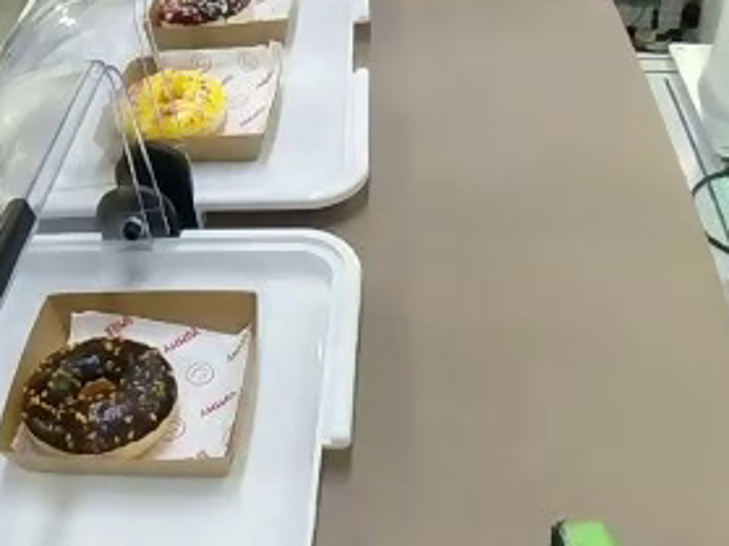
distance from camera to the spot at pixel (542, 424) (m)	0.55
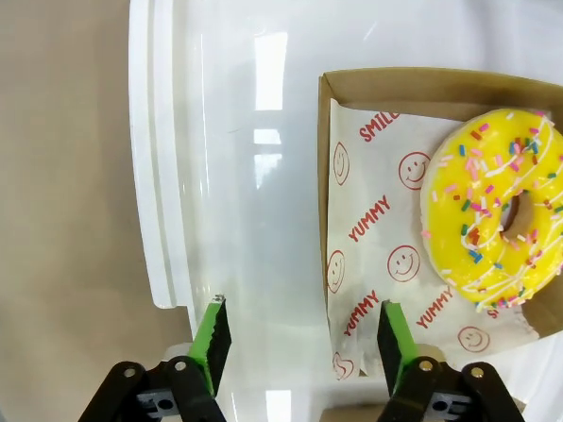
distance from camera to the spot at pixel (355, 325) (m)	0.16
